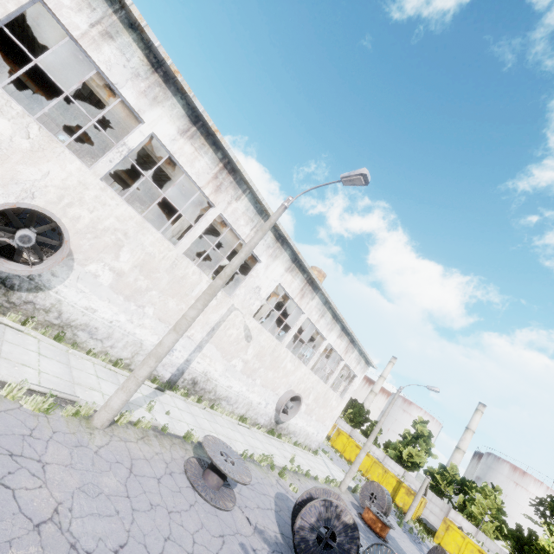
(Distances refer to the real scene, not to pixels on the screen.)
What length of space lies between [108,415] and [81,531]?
3104mm

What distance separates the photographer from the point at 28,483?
16.0 feet

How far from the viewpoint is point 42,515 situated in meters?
4.57

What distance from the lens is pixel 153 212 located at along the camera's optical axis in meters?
28.2

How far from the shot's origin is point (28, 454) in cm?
536

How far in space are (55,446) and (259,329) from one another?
11356 millimetres

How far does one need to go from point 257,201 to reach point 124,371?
385 inches

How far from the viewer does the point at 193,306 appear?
27.8 ft

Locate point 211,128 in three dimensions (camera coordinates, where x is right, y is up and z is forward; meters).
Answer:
(-2.66, 6.04, 11.27)

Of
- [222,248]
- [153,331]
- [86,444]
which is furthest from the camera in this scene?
[222,248]

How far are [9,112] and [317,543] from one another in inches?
621

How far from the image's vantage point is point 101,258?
1044 cm

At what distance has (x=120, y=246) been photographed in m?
10.7

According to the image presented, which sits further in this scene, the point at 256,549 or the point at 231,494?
the point at 231,494

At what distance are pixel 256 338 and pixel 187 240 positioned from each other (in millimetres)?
7518

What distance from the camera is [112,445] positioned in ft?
23.8

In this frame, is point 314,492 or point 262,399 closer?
point 314,492

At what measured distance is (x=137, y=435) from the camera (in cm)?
842

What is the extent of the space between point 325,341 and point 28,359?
17.8 m

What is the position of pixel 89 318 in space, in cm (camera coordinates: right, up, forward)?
(-727, -163, 1075)

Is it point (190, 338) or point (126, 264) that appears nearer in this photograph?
point (126, 264)

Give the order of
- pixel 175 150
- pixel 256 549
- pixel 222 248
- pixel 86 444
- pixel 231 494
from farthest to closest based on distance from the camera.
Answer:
pixel 222 248
pixel 175 150
pixel 231 494
pixel 256 549
pixel 86 444

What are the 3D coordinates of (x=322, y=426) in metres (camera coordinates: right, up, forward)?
(4.13, -13.58, 25.19)
